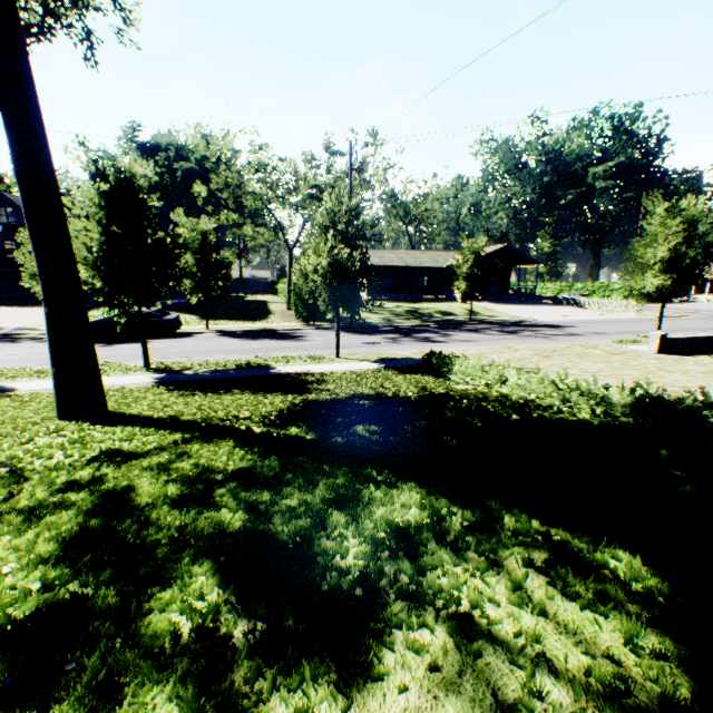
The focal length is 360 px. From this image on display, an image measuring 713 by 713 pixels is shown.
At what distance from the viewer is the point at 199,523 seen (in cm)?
292

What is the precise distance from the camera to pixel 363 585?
7.35 ft

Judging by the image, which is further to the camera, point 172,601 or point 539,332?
point 539,332

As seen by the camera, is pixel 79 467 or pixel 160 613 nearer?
pixel 160 613

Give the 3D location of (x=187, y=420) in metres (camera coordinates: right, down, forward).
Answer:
(-3.03, 1.15, 6.40)

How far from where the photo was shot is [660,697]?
1.60 metres

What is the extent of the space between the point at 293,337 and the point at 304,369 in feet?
27.8

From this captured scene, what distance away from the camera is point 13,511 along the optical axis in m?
3.31

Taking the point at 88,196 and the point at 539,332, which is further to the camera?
the point at 539,332

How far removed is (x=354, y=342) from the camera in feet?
61.8

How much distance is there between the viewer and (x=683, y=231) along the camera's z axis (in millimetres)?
17219

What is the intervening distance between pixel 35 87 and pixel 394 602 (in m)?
9.18

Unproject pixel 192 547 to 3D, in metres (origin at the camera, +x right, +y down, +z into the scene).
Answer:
(-1.20, 1.40, 2.61)

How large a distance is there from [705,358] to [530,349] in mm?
6526

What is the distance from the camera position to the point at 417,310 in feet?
111

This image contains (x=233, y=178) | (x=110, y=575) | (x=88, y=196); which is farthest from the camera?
(x=233, y=178)

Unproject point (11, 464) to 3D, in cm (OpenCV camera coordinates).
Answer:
(-442, 138, 457)

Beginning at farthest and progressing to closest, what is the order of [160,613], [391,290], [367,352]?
[391,290]
[367,352]
[160,613]

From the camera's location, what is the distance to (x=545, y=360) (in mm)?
14352

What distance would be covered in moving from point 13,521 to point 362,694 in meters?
3.31

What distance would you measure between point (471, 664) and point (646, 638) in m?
0.96

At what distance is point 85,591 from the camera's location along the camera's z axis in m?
2.33

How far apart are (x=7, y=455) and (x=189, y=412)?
2.66m
